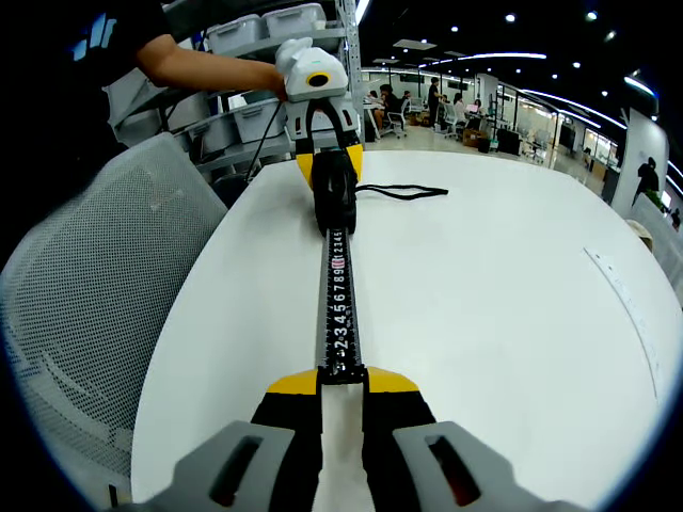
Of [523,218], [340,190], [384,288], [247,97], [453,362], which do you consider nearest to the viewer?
[453,362]

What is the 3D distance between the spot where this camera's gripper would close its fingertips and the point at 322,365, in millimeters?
18

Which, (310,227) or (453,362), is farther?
(310,227)

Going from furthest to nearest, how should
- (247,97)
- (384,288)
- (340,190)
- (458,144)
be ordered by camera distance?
1. (458,144)
2. (247,97)
3. (340,190)
4. (384,288)

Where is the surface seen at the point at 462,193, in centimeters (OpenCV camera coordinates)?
(19.4, -11.7, 32.7)

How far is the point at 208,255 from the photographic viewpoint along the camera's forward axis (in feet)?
0.820

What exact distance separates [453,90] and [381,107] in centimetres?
248.5

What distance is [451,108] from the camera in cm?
353.0

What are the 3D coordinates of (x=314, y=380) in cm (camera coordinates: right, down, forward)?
(-1.4, 5.1, 8.9)

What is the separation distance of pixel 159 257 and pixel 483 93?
6.419m

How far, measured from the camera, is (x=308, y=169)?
0.844 feet

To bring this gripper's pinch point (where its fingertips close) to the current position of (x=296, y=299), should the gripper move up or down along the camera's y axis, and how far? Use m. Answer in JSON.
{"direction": "up", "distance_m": 0.031}

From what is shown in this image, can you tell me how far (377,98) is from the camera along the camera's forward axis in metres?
3.503

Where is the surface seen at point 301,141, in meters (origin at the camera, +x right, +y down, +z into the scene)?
(-0.055, -0.154, 0.250)

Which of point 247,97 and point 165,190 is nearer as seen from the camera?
point 165,190

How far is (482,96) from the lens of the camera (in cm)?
357.9

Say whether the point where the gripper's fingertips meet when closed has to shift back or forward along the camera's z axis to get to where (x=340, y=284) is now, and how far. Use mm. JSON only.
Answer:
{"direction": "forward", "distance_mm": 54}

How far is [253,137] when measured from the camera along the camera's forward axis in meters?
1.081

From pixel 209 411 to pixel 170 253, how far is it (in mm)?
223

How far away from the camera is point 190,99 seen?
4.592ft

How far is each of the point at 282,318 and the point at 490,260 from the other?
0.704 ft

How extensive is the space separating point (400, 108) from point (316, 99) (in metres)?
4.510

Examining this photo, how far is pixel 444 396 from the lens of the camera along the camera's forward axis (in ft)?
0.387

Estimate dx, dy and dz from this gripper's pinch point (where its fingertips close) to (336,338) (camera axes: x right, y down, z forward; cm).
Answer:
(-1.0, -1.4, 1.4)

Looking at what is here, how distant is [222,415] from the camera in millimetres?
113

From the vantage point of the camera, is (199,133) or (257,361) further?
(199,133)

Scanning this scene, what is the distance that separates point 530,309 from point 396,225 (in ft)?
0.587
